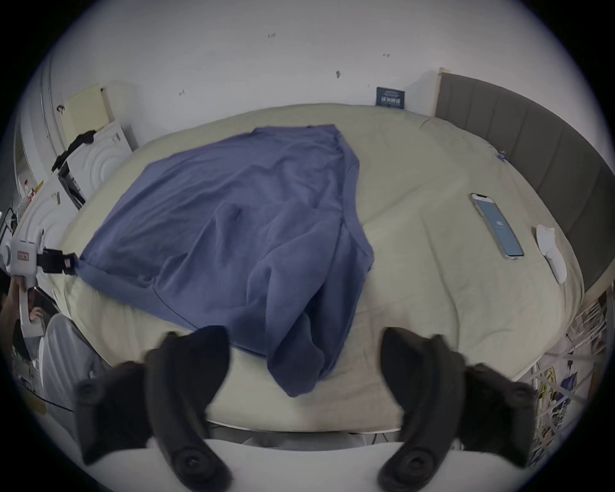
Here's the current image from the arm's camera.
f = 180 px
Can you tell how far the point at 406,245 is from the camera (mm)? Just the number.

187

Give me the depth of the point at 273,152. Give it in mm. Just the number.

323

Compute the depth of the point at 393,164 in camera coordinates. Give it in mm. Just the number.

296

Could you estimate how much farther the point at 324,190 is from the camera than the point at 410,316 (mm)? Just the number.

105

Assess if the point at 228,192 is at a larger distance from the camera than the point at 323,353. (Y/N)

Y

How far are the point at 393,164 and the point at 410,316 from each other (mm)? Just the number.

276

